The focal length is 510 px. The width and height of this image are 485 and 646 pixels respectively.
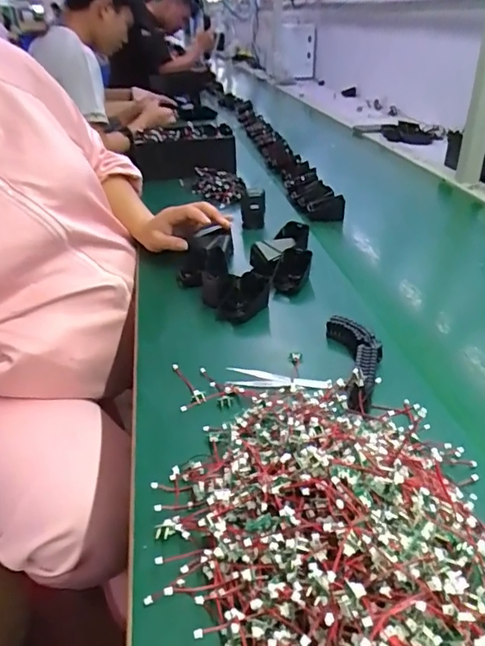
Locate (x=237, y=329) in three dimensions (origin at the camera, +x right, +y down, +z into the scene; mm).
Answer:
(-6, 8, 637)

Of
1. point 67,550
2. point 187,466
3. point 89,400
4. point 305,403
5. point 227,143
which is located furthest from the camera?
point 227,143

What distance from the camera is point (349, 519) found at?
32.6cm

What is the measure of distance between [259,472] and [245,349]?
0.218m

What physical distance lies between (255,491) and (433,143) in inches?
62.24

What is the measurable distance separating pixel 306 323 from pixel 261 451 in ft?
0.849

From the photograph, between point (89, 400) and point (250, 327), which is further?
point (89, 400)

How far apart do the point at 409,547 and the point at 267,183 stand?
3.238ft

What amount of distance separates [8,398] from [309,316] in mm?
407

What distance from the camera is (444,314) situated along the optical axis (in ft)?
4.430

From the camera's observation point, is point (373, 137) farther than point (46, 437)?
Yes

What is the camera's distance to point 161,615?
1.102 feet

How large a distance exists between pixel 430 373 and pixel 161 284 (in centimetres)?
87.6

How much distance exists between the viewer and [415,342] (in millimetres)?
1407

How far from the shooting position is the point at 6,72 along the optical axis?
0.723 meters

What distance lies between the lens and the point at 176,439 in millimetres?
464

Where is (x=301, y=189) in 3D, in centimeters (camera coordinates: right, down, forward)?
(12.6, -28.4, 109.3)

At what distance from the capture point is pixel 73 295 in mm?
705

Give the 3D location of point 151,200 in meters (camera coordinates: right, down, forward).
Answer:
(-0.204, -0.276, 1.154)

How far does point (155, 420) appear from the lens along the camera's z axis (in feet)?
1.624

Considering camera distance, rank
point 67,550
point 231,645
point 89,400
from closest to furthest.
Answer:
point 231,645 < point 67,550 < point 89,400

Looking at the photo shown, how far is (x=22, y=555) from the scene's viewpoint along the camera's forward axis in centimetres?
60.2

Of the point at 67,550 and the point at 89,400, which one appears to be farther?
the point at 89,400
